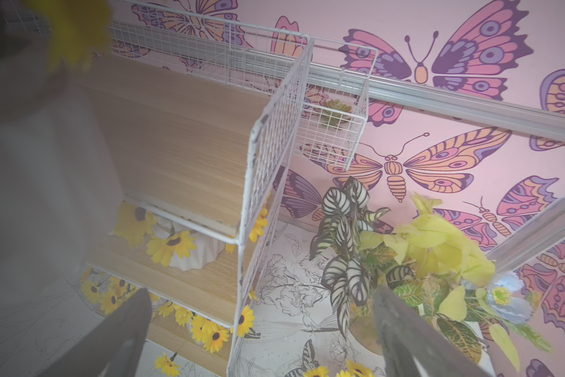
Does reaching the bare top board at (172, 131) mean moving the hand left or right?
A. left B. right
A
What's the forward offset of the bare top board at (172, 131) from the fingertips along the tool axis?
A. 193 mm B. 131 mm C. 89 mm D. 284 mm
B
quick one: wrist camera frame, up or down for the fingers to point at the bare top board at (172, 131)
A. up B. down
A
